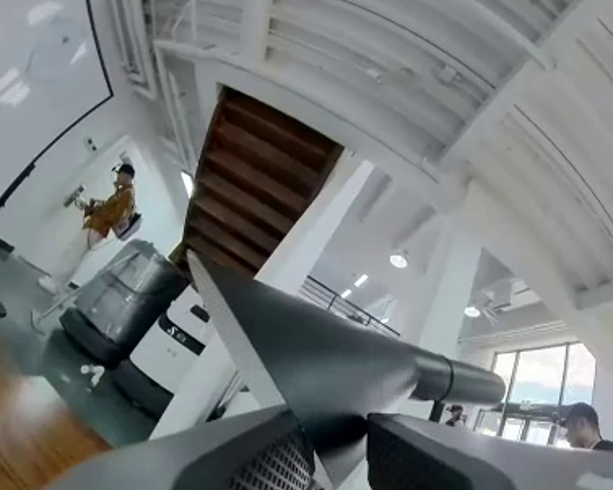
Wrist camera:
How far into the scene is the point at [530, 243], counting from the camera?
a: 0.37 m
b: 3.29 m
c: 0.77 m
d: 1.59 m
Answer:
d
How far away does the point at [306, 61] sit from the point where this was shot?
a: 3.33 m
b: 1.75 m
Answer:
b
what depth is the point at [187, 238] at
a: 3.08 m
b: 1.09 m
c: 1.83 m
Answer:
a
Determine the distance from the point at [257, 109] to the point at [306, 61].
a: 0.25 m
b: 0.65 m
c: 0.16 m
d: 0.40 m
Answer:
b
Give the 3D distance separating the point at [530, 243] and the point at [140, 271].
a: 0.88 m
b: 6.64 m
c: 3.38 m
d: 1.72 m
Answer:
c
